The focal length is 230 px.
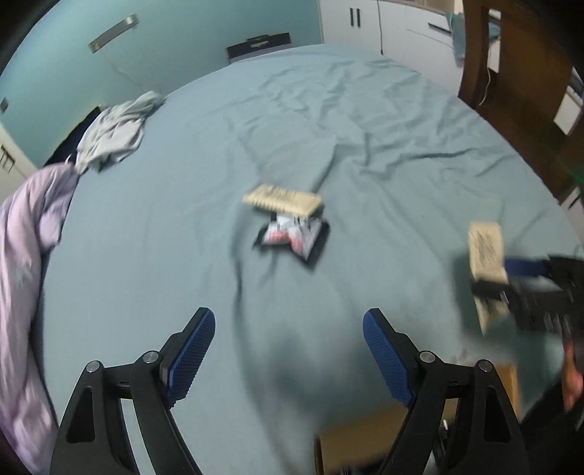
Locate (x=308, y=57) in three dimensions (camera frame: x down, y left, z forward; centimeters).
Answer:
(-57.0, -5.4, 49.1)

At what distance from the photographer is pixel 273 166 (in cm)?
29.2

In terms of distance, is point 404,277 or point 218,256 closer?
point 404,277

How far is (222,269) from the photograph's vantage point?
0.235 metres

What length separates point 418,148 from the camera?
27.7 centimetres

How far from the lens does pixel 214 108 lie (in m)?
0.405

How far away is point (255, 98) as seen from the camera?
396 millimetres

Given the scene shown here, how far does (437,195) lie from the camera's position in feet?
0.797

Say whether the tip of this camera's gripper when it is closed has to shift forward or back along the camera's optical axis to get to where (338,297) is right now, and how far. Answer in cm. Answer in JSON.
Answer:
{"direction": "forward", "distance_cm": 7.9}

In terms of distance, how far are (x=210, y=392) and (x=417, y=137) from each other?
44.1cm

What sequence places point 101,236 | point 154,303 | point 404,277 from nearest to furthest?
point 404,277
point 154,303
point 101,236

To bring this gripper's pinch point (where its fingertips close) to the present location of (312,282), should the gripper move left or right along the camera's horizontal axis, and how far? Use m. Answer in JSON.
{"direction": "right", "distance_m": 0.022}

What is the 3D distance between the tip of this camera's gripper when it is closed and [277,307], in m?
0.086

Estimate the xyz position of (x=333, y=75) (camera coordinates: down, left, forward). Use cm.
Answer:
(-41.1, -10.3, 41.2)

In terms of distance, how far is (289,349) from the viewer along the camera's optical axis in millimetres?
195

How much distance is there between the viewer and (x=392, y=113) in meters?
0.322

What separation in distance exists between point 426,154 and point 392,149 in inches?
2.25

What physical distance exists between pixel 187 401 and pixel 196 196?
0.260m

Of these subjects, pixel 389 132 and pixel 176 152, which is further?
pixel 176 152

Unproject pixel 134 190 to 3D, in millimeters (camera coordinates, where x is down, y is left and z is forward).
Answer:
(-105, 281, 327)

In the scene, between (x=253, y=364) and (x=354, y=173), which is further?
(x=354, y=173)

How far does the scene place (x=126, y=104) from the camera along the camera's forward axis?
17.59 inches

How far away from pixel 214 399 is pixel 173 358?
0.516 ft

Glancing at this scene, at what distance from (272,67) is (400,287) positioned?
2.053 ft

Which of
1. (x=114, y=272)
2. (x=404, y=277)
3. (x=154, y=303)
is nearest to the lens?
(x=404, y=277)

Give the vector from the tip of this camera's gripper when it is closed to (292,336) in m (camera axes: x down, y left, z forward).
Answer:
(0.047, -0.002, 0.070)

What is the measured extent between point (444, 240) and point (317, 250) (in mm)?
151
